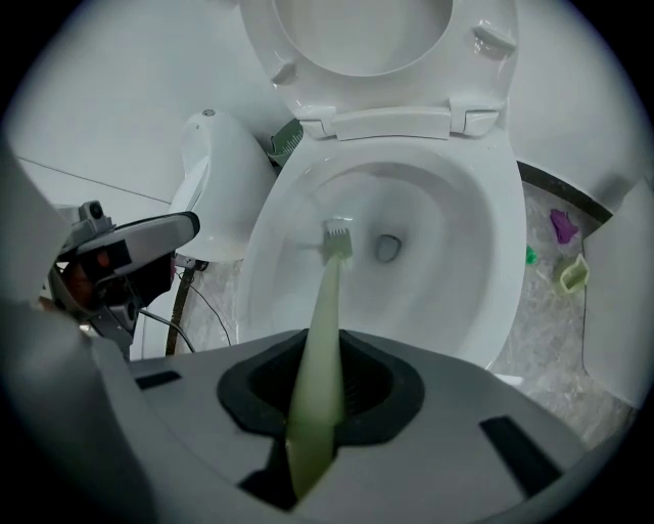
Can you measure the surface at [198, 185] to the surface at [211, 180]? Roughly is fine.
approx. 0.05 m
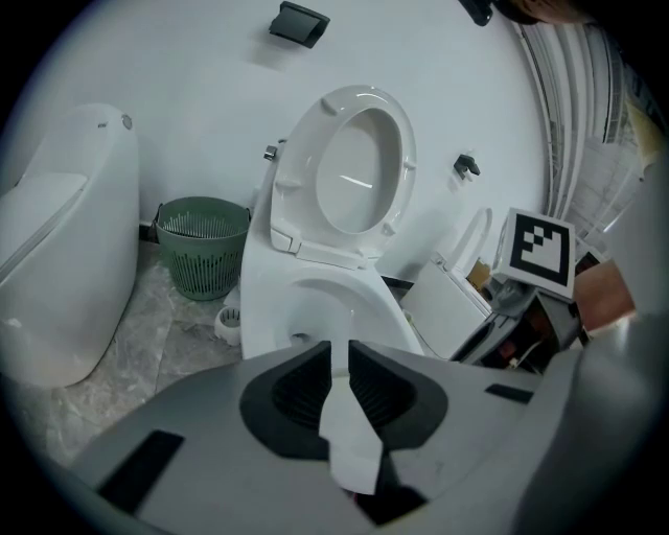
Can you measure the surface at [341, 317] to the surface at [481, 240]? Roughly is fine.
approx. 1.30 m
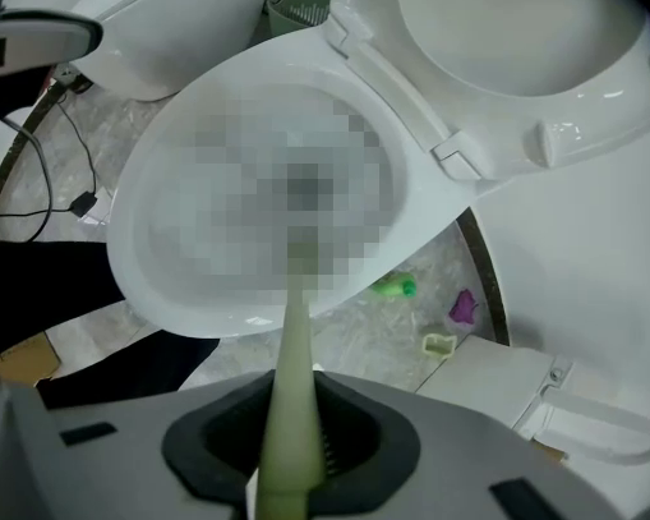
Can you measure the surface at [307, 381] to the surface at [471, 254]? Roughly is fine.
approx. 0.99 m
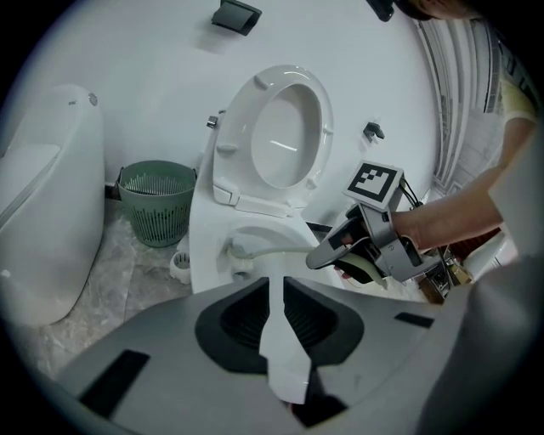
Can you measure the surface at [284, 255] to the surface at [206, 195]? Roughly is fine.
approx. 0.32 m
